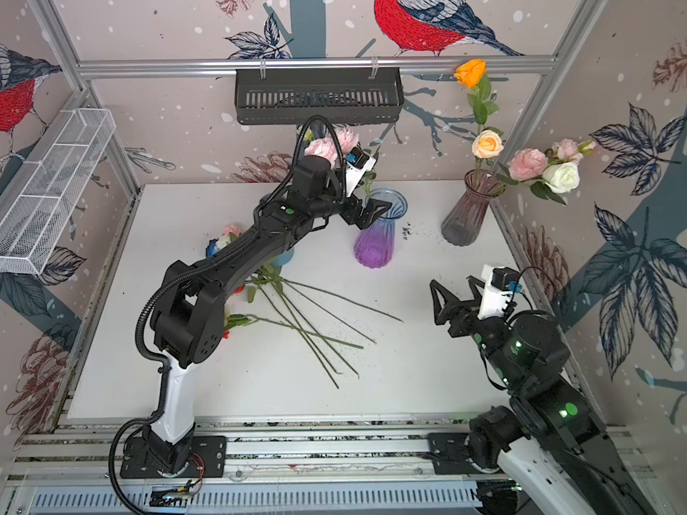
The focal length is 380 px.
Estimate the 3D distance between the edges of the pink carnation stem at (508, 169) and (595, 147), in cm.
17.3
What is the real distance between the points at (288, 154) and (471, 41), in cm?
59.1
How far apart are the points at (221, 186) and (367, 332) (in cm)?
68.5
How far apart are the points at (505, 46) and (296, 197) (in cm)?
70.5
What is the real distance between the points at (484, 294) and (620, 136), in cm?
48.5
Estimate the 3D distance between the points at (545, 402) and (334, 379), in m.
0.43
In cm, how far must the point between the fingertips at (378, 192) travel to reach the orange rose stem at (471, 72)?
38.4
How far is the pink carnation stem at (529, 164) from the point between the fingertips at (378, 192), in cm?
33.7
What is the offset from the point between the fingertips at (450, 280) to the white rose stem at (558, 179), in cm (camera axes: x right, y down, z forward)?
16.9, -18.8, -5.4
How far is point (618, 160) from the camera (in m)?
0.78
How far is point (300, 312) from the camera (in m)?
0.94
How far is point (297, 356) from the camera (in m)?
0.88
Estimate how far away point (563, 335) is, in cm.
95.9
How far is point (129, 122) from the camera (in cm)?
110.2
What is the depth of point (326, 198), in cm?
74.1
